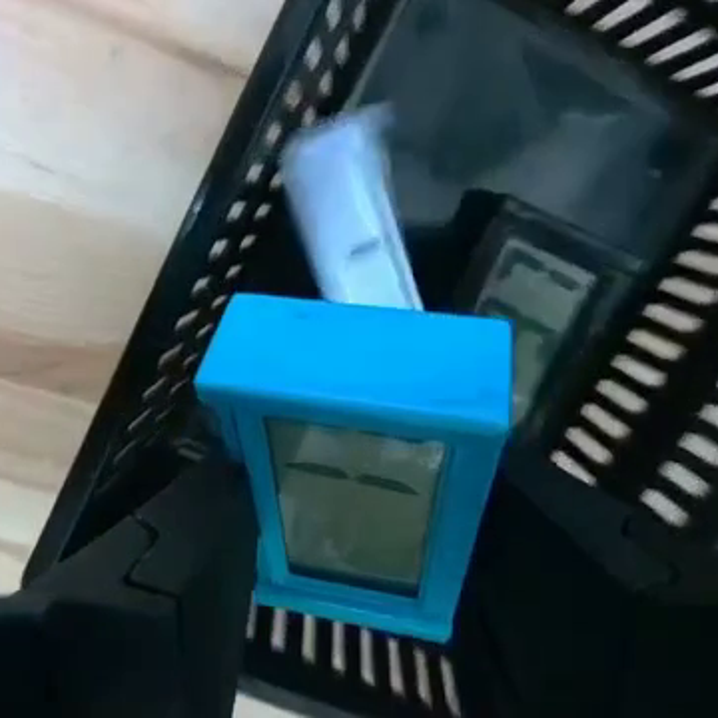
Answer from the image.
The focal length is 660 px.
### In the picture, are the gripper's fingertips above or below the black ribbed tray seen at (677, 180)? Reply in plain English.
In the picture, the gripper's fingertips are below the black ribbed tray seen at (677, 180).

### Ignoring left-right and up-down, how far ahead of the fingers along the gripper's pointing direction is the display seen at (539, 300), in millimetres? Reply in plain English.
Along the tool axis, the display seen at (539, 300) sits beyond the tool tip by 54 millimetres.

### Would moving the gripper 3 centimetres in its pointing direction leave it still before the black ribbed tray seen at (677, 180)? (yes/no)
Yes.

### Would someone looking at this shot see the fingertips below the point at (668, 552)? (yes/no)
No.

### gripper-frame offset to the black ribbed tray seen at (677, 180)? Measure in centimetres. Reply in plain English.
Measured from the fingertips in gripper coordinates, the black ribbed tray seen at (677, 180) lies 7.4 centimetres to the right, 4.1 centimetres up and 6.0 centimetres forward.

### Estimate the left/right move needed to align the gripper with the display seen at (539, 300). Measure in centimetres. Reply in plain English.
The lateral offset of the display seen at (539, 300) from the gripper fingertips is 4.3 centimetres to the right.

